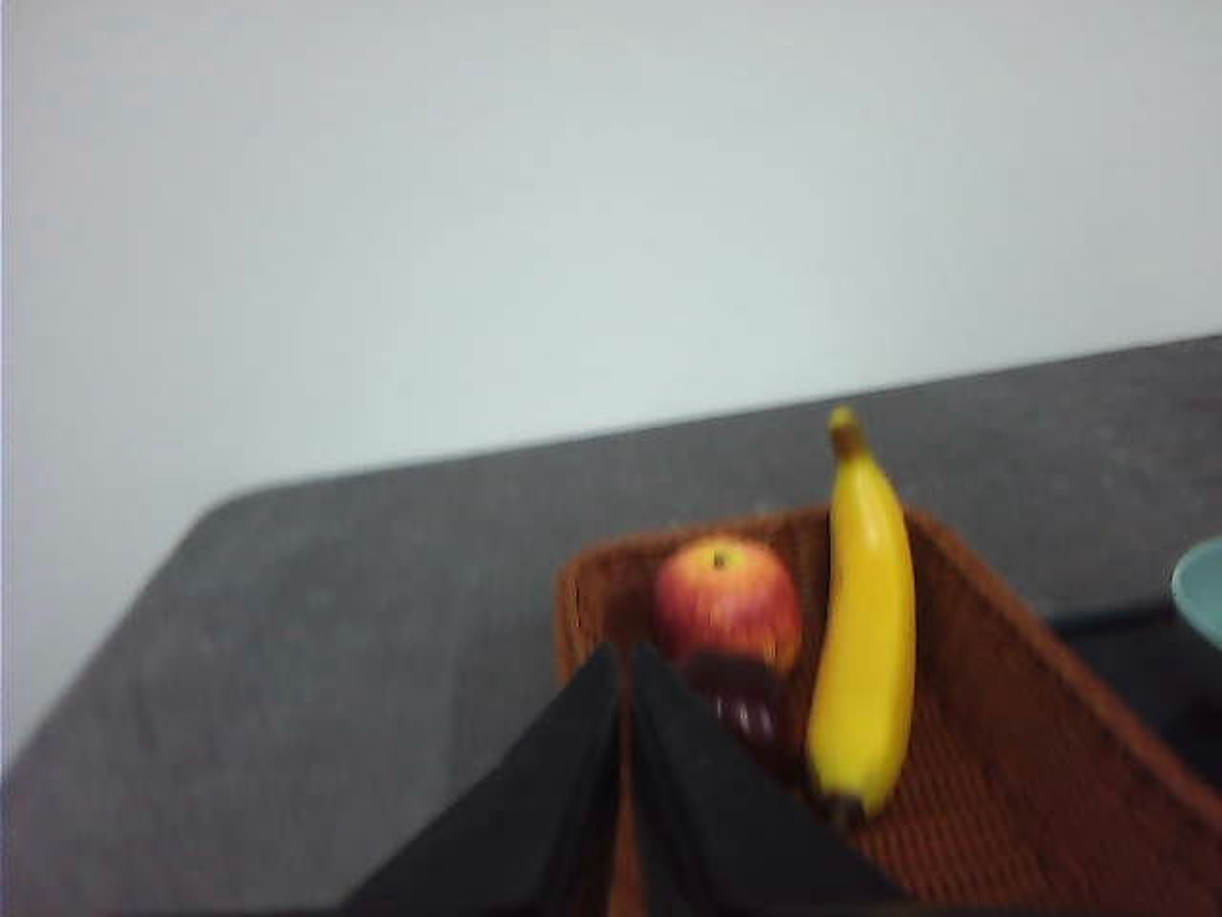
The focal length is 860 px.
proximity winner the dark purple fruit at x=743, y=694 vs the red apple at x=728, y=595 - The dark purple fruit
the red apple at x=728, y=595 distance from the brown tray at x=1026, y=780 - 5 in
